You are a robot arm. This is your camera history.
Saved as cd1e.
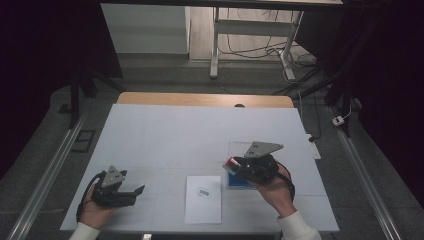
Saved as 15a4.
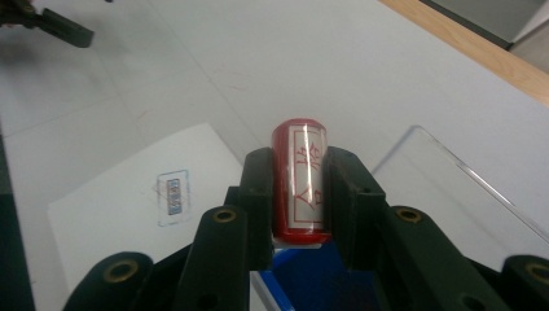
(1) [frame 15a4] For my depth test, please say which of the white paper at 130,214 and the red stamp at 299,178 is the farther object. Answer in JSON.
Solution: {"result": "white paper"}
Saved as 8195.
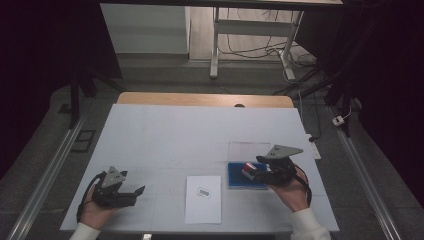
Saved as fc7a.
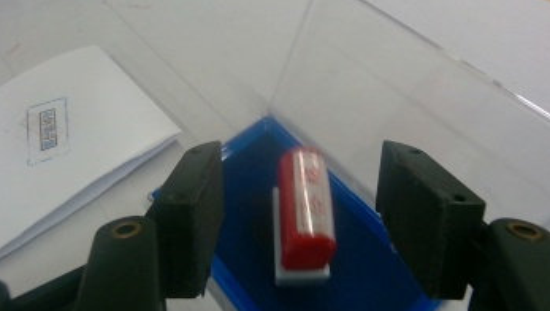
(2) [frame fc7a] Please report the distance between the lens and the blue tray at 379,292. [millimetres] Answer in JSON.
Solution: {"result_mm": 161}
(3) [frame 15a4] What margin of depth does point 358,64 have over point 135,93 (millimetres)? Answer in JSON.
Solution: {"result_mm": 47}
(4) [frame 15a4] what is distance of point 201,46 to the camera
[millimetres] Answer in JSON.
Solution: {"result_mm": 347}
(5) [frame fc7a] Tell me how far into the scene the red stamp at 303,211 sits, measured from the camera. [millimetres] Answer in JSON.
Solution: {"result_mm": 122}
